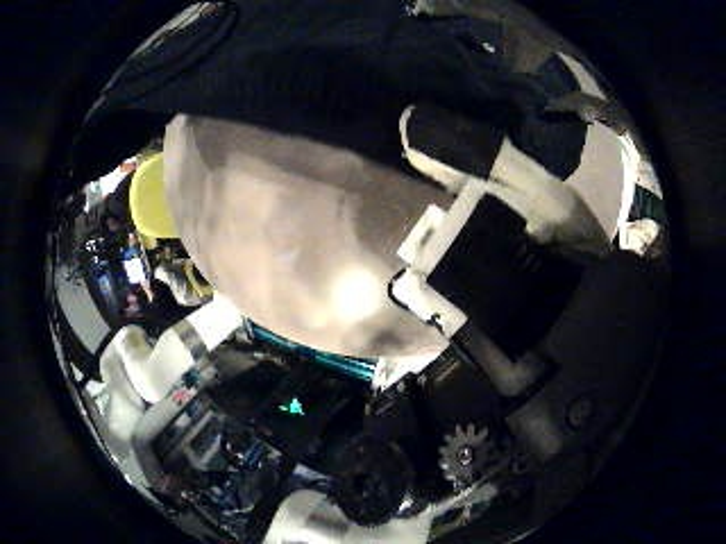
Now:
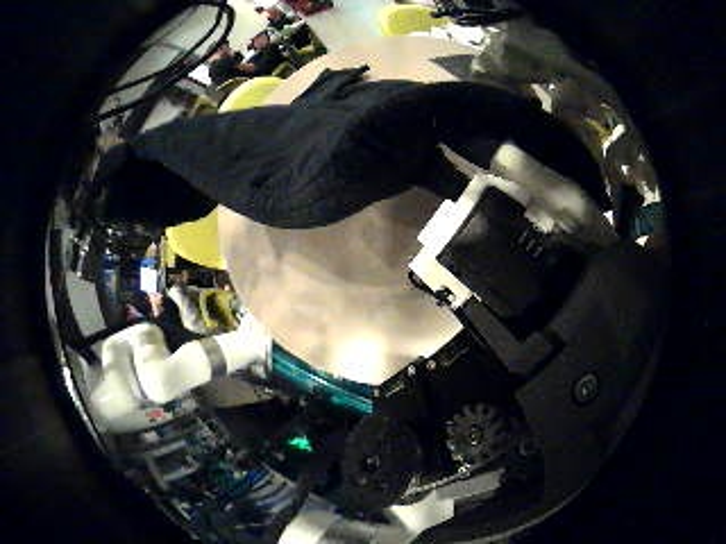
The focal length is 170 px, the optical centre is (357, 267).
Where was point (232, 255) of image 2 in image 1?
[181, 225]
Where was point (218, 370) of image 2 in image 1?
[199, 352]
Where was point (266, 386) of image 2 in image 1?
[254, 351]
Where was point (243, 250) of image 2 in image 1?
[188, 217]
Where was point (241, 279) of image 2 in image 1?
[194, 250]
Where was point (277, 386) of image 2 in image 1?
[264, 350]
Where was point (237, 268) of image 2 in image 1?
[188, 239]
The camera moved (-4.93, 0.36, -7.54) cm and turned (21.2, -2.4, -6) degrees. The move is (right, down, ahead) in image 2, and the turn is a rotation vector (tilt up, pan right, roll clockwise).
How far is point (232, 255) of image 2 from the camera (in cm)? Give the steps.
Same point in image 1: (181, 225)
Lens distortion: too large to triangulate
Estimated depth ~ 36.9 cm
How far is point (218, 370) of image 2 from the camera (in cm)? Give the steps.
Same point in image 1: (199, 352)
Lens distortion: too large to triangulate
Estimated depth ~ 26.9 cm
